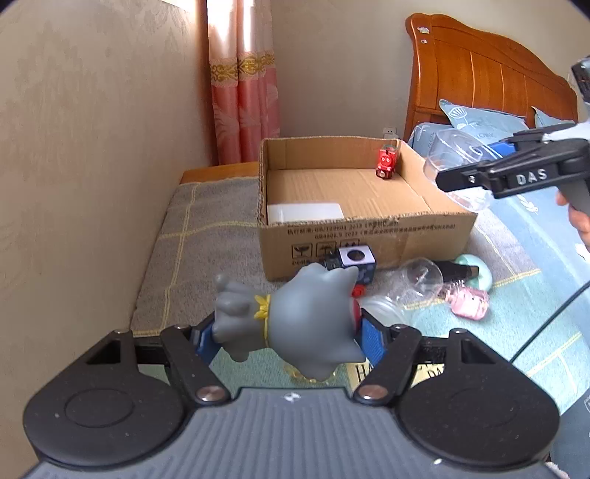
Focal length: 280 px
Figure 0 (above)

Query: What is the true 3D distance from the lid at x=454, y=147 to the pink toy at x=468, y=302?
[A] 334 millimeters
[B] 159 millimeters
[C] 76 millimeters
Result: B
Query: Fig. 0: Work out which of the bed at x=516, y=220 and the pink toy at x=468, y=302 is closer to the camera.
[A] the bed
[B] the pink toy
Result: B
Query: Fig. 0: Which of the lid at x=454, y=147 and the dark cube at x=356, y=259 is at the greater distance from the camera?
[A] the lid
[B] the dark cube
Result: B
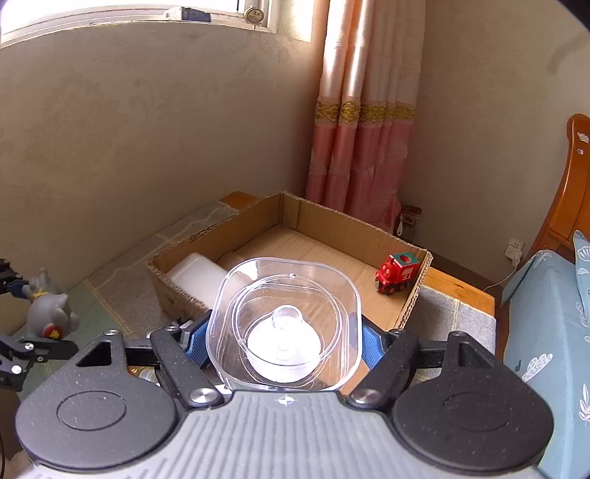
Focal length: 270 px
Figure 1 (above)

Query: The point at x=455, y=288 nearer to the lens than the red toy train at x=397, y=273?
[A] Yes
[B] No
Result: B
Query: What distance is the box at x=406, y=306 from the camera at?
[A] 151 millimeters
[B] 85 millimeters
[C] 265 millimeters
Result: C
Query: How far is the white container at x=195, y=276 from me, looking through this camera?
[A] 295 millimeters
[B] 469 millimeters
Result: A
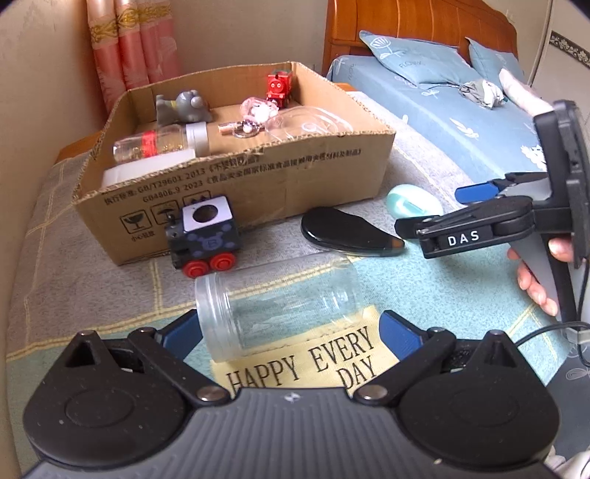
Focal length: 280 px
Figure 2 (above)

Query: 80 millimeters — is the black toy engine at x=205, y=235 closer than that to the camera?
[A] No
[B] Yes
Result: A
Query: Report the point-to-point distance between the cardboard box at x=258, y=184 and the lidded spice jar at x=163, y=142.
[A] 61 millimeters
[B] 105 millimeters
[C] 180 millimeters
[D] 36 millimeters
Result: B
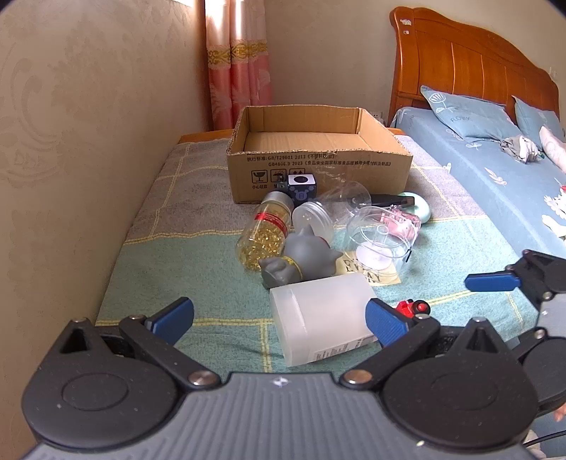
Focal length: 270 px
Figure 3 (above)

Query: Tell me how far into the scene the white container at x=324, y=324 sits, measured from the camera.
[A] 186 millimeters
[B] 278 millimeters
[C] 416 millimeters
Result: A
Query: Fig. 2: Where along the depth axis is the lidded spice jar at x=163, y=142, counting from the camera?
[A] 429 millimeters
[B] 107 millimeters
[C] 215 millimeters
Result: C
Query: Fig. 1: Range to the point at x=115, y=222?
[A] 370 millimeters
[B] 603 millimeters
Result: A
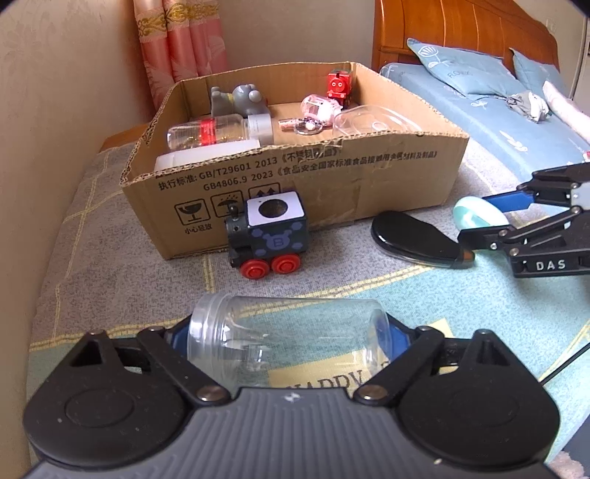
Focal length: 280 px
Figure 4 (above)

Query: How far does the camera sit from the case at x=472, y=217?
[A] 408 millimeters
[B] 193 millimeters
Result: B
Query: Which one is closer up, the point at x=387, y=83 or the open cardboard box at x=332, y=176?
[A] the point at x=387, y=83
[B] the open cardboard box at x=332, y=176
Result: B
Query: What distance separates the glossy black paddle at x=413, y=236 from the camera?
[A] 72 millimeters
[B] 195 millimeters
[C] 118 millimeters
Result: B
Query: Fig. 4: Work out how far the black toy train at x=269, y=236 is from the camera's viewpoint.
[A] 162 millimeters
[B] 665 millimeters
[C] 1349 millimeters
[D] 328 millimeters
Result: A
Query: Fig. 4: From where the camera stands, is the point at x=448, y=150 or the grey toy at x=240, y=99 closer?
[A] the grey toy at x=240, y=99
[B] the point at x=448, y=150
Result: B
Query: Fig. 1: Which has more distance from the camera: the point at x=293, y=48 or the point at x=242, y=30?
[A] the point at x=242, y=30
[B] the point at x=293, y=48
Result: B
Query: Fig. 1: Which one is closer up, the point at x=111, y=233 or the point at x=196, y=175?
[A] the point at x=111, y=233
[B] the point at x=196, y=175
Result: A
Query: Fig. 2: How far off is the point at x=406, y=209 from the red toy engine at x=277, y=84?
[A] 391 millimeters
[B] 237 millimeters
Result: B
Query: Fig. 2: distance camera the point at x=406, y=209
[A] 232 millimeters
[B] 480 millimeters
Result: A
